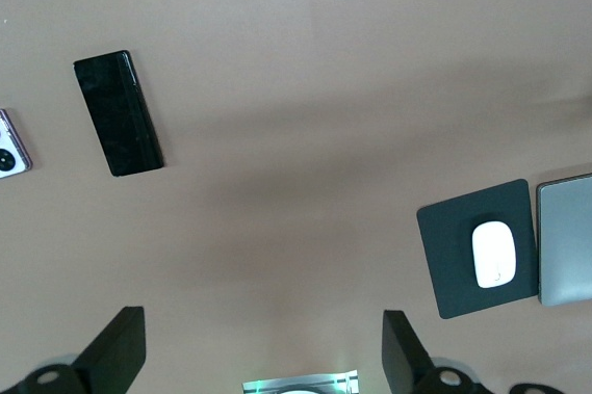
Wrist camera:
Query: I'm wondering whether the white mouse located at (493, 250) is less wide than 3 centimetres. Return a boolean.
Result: False
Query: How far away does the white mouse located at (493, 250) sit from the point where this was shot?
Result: 57.7 centimetres.
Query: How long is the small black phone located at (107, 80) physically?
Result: 15.4 centimetres.
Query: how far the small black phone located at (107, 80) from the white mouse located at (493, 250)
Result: 57.5 centimetres.
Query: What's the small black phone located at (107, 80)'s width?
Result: 7.1 centimetres.
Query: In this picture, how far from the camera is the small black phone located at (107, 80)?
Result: 50.5 centimetres.
